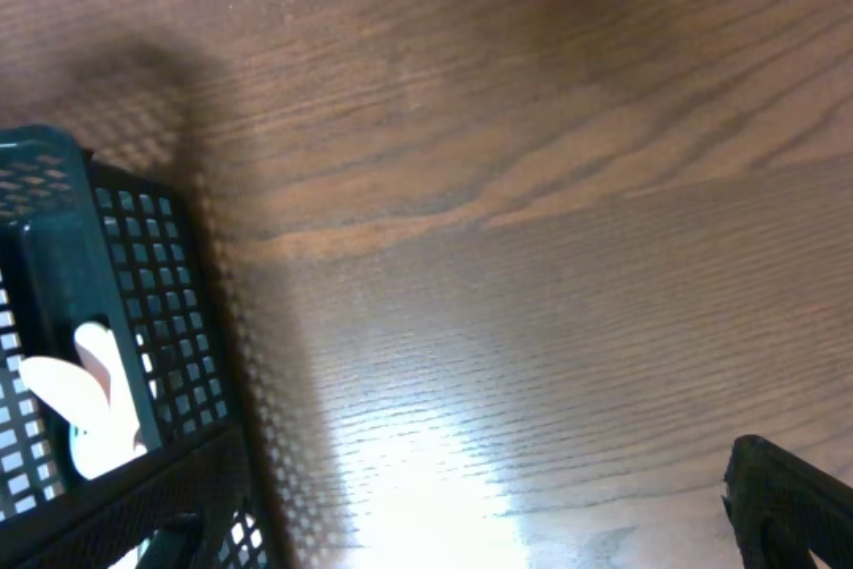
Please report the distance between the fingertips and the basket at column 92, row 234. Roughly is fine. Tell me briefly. Distance from the fingertips to the basket: 20cm.
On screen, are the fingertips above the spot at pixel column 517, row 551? Yes.
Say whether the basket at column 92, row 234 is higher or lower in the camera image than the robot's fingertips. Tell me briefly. The basket at column 92, row 234 is higher in the camera image.
